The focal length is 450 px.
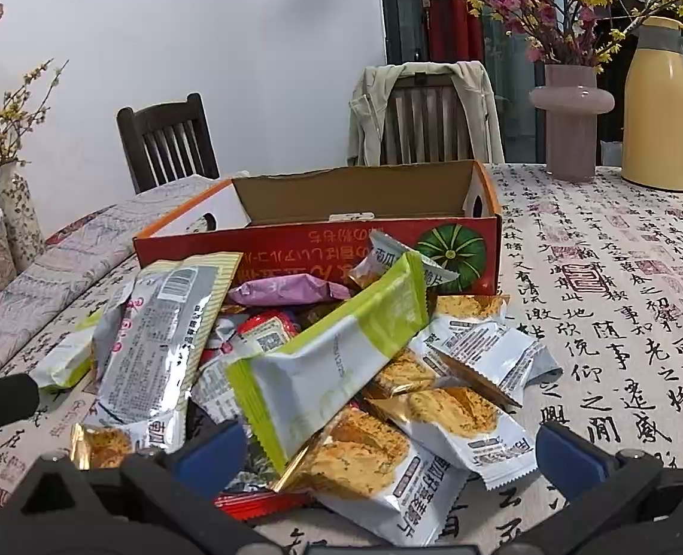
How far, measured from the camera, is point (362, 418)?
21.0 centimetres

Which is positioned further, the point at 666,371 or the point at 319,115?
the point at 319,115

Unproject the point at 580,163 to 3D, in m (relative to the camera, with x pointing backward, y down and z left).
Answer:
(-0.652, -0.201, -0.393)

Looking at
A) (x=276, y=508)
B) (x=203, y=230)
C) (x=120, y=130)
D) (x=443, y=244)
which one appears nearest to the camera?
(x=276, y=508)

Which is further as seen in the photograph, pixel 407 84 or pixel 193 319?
pixel 407 84

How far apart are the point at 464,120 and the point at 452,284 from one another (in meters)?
1.29

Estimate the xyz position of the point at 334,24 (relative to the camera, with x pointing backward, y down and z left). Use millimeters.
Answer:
(-1874, -1206, 62)

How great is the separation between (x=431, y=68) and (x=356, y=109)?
30.3 cm

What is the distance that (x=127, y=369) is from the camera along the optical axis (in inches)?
10.00

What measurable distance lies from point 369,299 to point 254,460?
0.10 metres

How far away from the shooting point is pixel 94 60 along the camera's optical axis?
2.989ft

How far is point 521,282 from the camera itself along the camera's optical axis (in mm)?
363

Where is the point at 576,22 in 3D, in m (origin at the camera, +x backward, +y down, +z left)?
(-0.566, -0.431, -0.364)

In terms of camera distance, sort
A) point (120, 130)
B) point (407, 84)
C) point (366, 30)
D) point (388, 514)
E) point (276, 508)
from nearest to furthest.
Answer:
point (388, 514) → point (276, 508) → point (120, 130) → point (407, 84) → point (366, 30)

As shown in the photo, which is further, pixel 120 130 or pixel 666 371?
pixel 120 130

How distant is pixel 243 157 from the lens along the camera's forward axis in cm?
177.7

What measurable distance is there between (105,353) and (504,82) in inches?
87.74

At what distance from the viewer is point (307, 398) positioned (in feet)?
0.65

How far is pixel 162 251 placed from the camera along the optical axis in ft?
1.26

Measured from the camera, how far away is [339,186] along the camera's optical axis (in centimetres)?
55.6

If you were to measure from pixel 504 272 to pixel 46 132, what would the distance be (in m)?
0.96

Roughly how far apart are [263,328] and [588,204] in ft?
1.59

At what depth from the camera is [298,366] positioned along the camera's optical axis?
0.19 m
